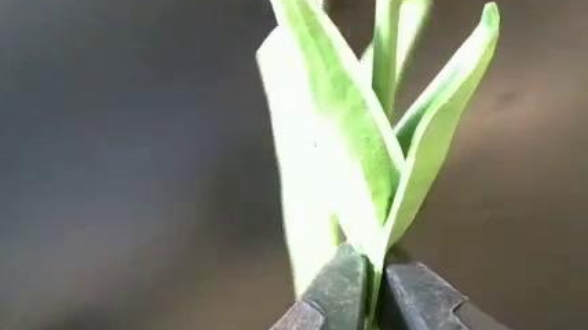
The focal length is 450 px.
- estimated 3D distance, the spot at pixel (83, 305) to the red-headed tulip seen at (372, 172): 14.0 centimeters
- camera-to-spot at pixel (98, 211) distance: 17.2 centimeters
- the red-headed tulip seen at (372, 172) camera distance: 9.0 centimeters
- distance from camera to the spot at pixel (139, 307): 17.5 centimeters
